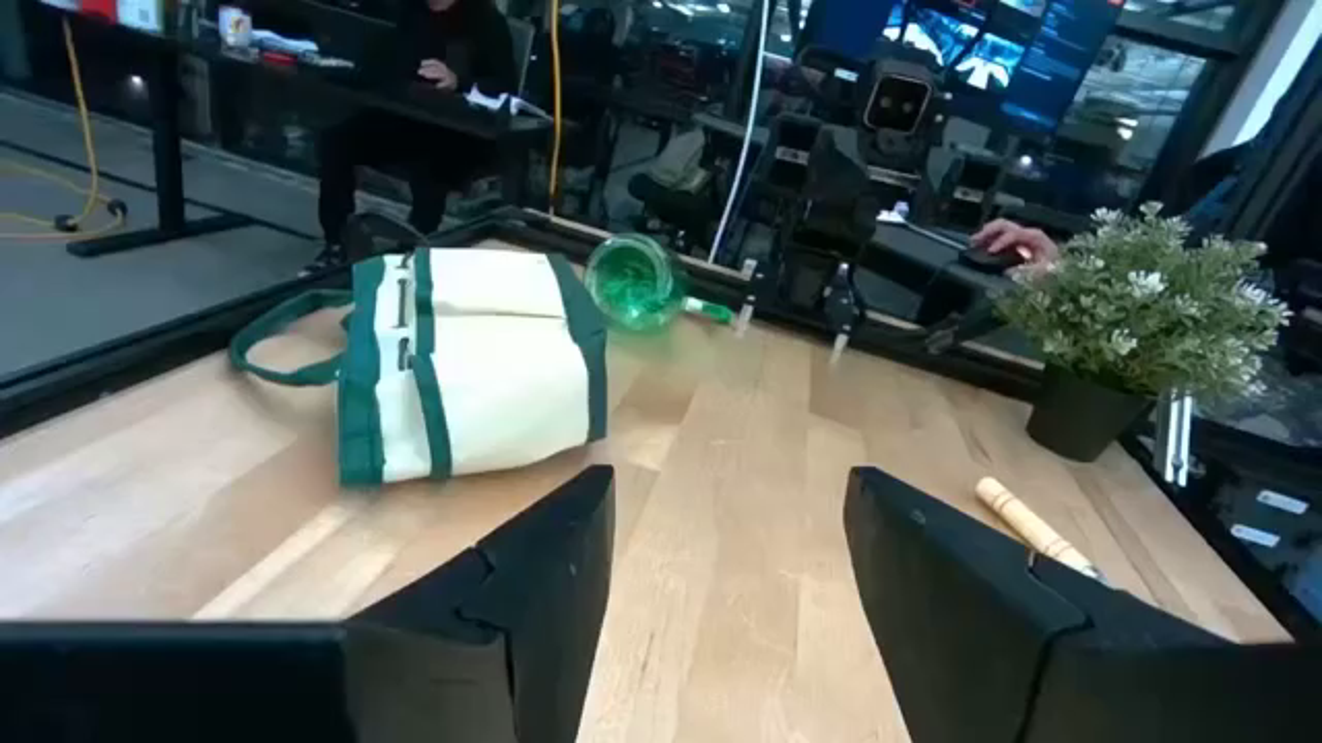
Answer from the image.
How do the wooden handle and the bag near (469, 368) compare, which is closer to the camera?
I'd say the bag.
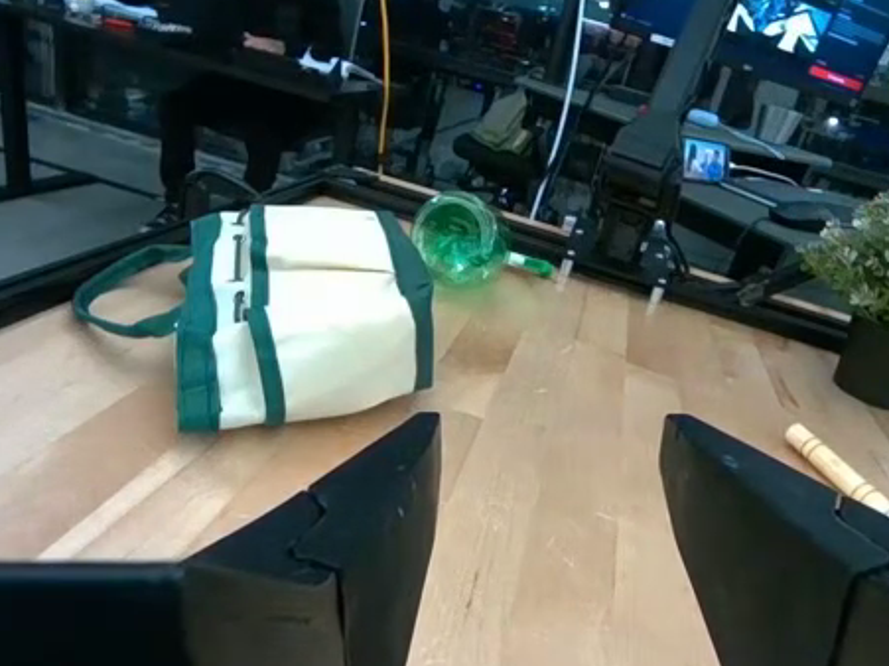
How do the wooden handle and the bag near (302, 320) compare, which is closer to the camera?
I'd say the bag.
